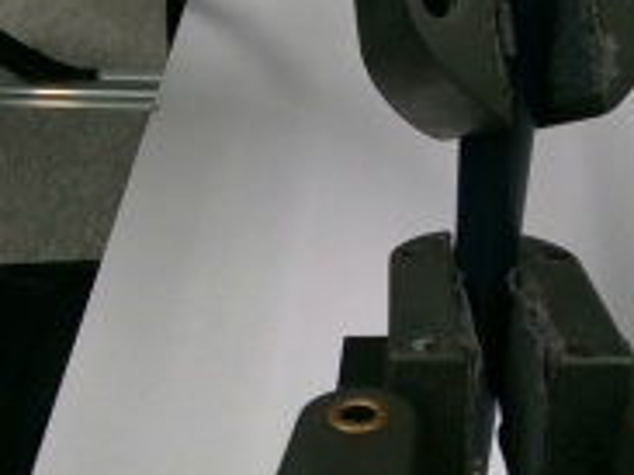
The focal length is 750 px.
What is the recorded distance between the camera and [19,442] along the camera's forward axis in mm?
341

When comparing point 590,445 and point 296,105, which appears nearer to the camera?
point 590,445

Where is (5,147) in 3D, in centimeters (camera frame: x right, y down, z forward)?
(-45.9, -13.4, 117.6)

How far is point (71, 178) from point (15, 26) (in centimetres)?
40.4

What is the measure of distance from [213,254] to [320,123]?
69 mm

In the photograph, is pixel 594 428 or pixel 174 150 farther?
pixel 174 150

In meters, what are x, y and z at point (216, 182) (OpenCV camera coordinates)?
(-0.035, -0.020, 0.272)

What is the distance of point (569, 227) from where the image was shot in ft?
0.801

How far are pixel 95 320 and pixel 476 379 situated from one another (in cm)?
18.4

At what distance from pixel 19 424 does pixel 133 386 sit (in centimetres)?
14.6

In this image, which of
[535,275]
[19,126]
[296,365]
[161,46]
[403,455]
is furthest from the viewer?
[161,46]

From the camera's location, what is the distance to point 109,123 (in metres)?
1.189

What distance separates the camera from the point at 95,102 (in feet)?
3.991

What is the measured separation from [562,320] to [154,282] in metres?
0.184

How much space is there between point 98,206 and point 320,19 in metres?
0.825

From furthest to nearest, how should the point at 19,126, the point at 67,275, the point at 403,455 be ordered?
1. the point at 19,126
2. the point at 67,275
3. the point at 403,455

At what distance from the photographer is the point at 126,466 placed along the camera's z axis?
0.212 metres

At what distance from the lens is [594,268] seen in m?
0.234

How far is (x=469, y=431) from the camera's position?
0.079 m

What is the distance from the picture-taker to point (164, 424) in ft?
0.716

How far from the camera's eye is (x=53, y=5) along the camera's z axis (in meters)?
1.393

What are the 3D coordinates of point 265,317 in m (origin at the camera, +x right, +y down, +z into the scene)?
(-0.015, 0.025, 0.236)
